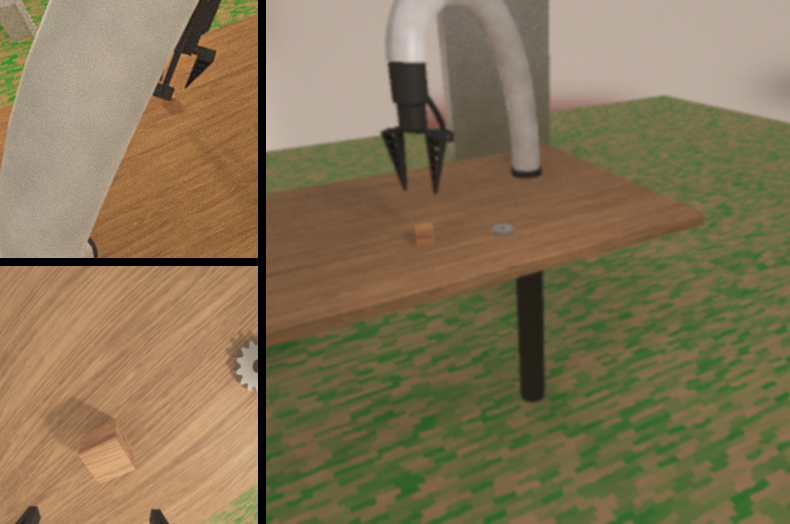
[request] Please tell me the depth of the cube at (107, 452) as seen from the camera. [centimeters]
[reply] 17.1
[request] How far from the camera would you say pixel (0, 515) is? [centimeters]
[reply] 24.0
[request] Give the depth of the gear at (246, 361) relative to the camera. [centimeters]
[reply] 18.1
